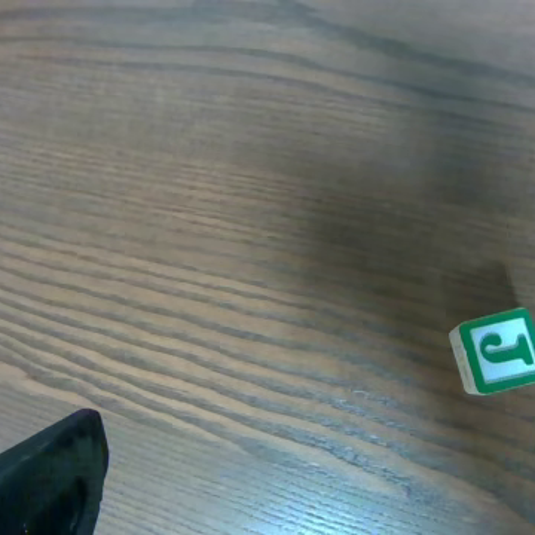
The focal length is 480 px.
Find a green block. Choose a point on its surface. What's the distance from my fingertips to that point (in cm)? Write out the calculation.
Where the fingertips would meet: at (313, 438), depth ≈ 9.5 cm
Green block: at (495, 341), depth ≈ 19.7 cm
Ahead = object depth − fingertip depth = 19.7 − 9.5 = 10.2 cm
Right of the fingertips ≈ 7.4 cm
Down from the fingertips ≈ -0.4 cm
Straight-line distance = √(ahead² + right² + down²) = √(10.2² + 7.4² + (-0.4)²) = 12.6 cm
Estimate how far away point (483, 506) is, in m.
0.211
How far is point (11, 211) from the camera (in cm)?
27.7
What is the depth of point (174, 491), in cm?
22.9
